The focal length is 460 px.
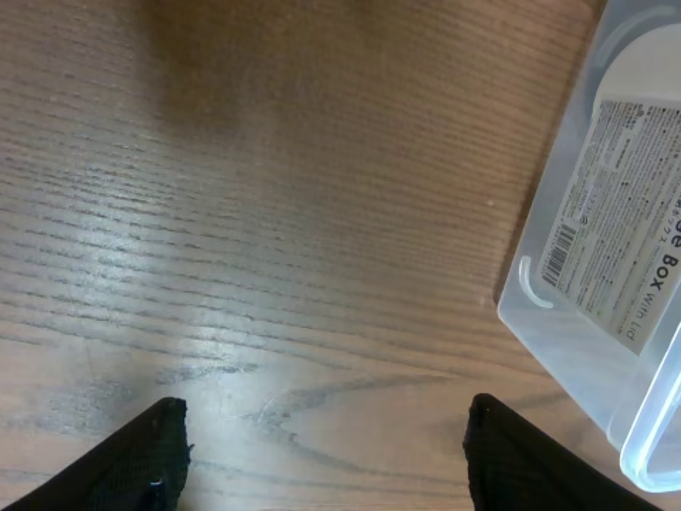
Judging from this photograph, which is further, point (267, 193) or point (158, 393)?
point (158, 393)

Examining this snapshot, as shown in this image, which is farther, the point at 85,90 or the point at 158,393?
the point at 158,393

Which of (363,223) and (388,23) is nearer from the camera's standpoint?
(388,23)

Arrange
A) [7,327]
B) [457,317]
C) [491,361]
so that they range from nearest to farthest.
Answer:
[7,327] → [457,317] → [491,361]

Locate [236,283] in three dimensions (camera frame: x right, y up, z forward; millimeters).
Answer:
(-45, -12, 198)

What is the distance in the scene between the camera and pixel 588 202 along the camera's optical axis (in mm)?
173

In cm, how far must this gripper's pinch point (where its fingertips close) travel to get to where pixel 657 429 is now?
11.0

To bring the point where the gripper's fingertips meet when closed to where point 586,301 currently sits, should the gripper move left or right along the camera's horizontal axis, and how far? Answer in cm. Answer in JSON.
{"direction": "right", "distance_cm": 9.2}

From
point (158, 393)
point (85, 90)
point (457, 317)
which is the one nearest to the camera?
point (85, 90)

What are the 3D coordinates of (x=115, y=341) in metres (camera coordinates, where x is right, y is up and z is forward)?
(-0.096, -0.037, 0.193)

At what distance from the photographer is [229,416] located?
226mm

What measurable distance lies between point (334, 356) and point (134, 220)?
0.113 metres

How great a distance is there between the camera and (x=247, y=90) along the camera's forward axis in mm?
168

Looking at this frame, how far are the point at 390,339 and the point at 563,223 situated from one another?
98mm

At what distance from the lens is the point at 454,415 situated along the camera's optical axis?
273mm

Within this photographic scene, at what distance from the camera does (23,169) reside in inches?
6.17

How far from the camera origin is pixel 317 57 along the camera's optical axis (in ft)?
0.558

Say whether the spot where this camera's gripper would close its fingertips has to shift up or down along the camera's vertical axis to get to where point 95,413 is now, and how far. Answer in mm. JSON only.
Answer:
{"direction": "down", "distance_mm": 38}

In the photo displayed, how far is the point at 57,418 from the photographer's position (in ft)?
0.654

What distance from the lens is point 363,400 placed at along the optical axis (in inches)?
9.73

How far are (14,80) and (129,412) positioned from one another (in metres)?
0.145

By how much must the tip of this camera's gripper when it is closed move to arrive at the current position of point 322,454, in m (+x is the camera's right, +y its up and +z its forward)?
(-0.006, -0.076, 0.160)

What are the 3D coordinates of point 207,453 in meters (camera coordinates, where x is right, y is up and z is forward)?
(-0.068, -0.101, 0.232)

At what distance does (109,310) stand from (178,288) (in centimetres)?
2.9

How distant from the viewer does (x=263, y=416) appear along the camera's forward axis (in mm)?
232

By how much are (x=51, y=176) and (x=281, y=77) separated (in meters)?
0.090

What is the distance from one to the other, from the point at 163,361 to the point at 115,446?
0.143m
